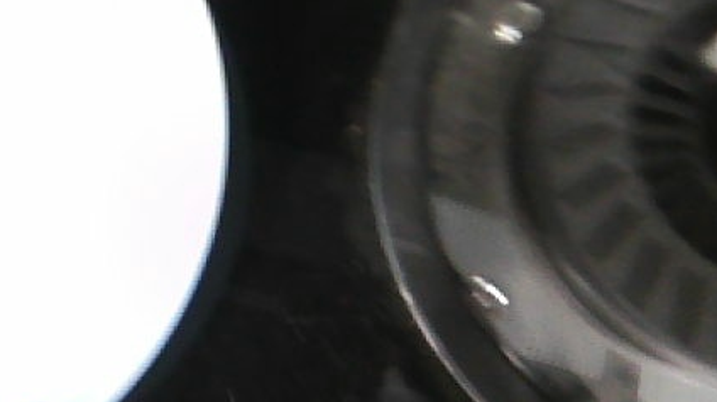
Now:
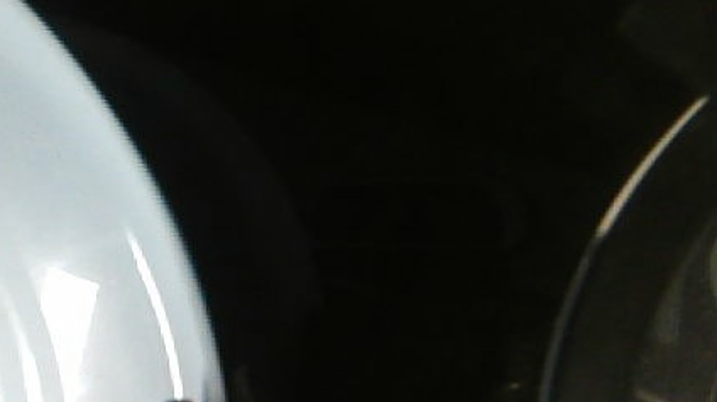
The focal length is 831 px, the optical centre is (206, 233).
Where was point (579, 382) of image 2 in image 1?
[395, 116]
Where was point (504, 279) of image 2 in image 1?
[348, 67]
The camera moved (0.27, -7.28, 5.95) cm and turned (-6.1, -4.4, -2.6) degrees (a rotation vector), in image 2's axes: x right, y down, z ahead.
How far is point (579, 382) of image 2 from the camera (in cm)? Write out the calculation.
Match in image 1: (395, 116)
Lens distortion: small
Without the rotation = (395, 116) rotated by (6.1, 4.4, 2.6) degrees = (476, 31)
Disparity in y = 31 − 382 = -351 px
Pixels from centre = 31 − 233 = -202 px
Depth = (focal length × move down − pixels from centre × move ahead) ÷ disparity = (831 × (-7.28) − (-202) × 5.95) ÷ (-351) = (-6049.68 − (-1201.9)) ÷ (-351) = -4847.78 ÷ (-351) = 13.8 cm
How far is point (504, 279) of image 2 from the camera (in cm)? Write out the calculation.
Match in image 1: (348, 67)
Lens distortion: small
Without the rotation = (348, 67) rotated by (6.1, 4.4, 2.6) degrees = (429, -23)
Disparity in y = -23 − 279 = -302 px
Pixels from centre = -23 − 233 = -256 px
Depth = (focal length × move down − pixels from centre × move ahead) ÷ disparity = (831 × (-7.28) − (-256) × 5.95) ÷ (-302) = (-6049.68 − (-1523.2)) ÷ (-302) = -4526.48 ÷ (-302) = 15.0 cm
